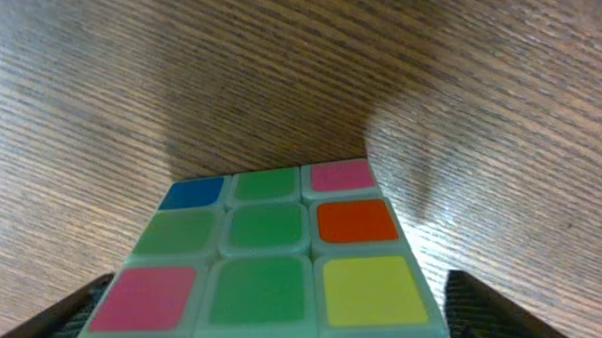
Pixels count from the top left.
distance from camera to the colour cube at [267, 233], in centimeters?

7.6 cm

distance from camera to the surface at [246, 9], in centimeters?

8.7 cm

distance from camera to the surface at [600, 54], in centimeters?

9.4 cm

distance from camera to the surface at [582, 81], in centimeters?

9.6 cm

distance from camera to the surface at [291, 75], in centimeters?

9.4 cm

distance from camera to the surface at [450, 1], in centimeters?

8.8 cm

